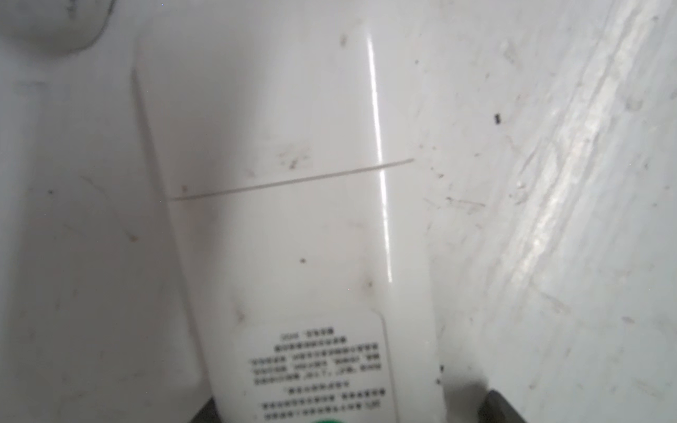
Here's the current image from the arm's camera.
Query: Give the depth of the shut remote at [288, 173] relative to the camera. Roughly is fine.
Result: 7 cm
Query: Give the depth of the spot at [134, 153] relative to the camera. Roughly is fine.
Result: 9 cm
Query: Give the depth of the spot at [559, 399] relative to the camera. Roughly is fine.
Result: 9 cm
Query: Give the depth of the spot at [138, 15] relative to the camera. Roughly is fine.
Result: 8 cm
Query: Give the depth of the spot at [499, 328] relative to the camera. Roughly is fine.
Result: 9 cm
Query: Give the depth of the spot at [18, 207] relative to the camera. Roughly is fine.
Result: 10 cm
